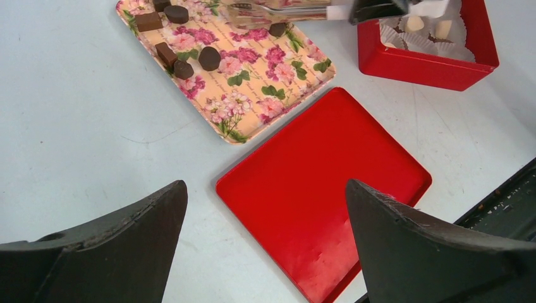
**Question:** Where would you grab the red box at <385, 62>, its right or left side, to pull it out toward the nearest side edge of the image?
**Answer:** right

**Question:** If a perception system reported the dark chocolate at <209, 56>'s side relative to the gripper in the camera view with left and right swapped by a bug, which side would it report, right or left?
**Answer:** right

